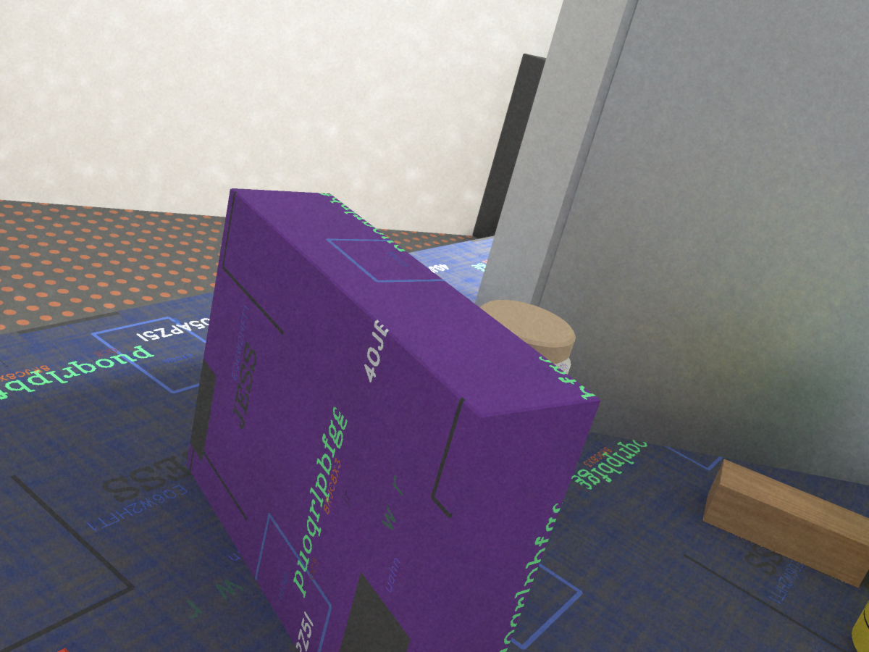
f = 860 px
The image puts the block at (x=789, y=522) at a depth of 0.555 metres.
The image puts the box at (x=375, y=435) at a depth of 0.329 metres.
The image puts pixel (x=211, y=408) at a depth of 0.459 metres.
The image puts pixel (x=829, y=262) at a depth of 0.606 metres.
